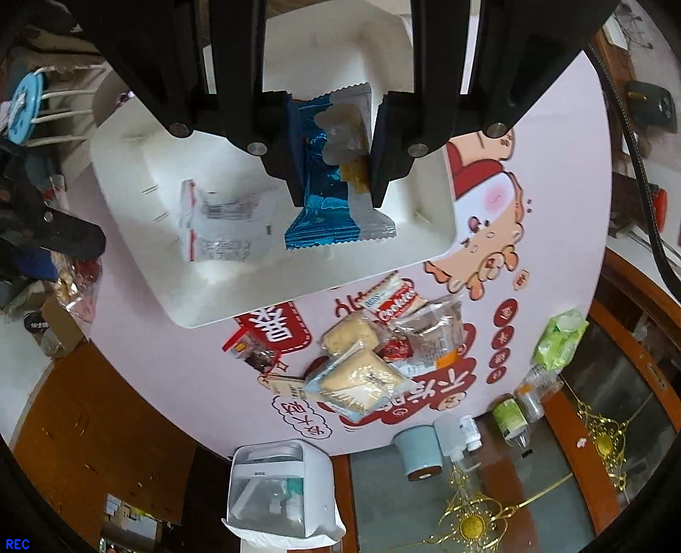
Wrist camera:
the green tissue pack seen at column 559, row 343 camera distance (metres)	0.41
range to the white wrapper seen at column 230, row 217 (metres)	0.24
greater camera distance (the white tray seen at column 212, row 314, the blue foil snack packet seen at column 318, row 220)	white tray
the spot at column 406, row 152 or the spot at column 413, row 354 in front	spot at column 406, row 152
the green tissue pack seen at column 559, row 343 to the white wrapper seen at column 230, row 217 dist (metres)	0.65
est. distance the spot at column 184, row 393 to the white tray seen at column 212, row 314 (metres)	0.35
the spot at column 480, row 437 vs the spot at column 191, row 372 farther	spot at column 480, row 437
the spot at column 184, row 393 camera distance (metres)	0.44
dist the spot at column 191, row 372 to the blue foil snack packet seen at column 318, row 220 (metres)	0.46
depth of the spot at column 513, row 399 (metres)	0.51
